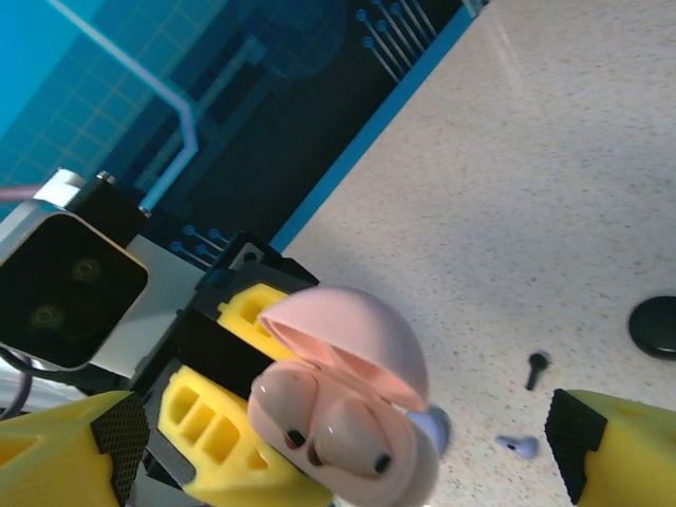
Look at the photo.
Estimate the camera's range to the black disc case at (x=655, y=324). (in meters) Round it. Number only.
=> 0.30
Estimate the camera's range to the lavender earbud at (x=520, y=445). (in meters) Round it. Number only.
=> 0.33
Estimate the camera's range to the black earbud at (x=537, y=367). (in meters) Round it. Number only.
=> 0.35
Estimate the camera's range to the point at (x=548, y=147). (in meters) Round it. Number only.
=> 0.47
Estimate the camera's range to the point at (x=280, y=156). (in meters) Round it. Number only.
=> 0.73
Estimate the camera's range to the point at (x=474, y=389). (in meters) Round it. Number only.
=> 0.39
